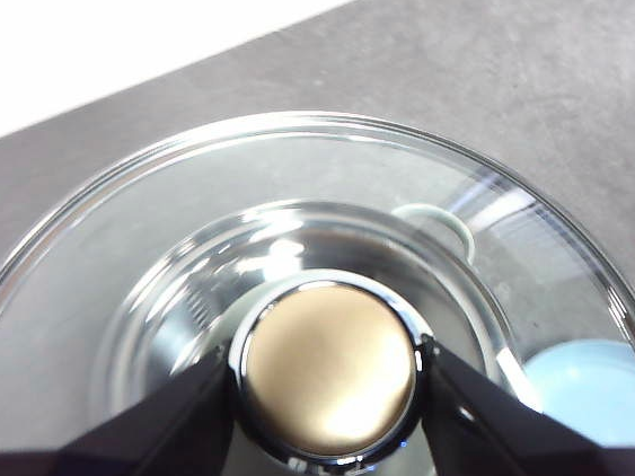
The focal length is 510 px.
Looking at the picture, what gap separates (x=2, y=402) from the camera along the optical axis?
428 mm

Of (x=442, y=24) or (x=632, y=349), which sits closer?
(x=632, y=349)

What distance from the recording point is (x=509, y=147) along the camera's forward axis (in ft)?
1.949

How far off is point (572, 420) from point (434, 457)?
1.145ft

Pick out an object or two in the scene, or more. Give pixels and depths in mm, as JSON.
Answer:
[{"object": "knob", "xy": [329, 370], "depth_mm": 105}]

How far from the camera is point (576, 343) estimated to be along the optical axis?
1.376 feet

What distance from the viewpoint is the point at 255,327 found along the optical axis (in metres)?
0.112

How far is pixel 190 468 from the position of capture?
93mm

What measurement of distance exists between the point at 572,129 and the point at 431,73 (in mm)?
190

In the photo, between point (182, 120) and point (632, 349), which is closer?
point (632, 349)

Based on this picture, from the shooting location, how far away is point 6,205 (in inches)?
21.41

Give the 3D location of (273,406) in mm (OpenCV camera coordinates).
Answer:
(-9, 34, 102)

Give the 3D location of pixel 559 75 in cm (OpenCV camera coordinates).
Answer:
(31.8, -21.4, 67.5)

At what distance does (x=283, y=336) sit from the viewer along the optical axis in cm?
10.8

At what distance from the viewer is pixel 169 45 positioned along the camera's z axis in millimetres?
667

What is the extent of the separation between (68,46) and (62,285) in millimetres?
278

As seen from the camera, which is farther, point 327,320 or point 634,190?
point 634,190

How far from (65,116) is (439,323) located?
597 millimetres
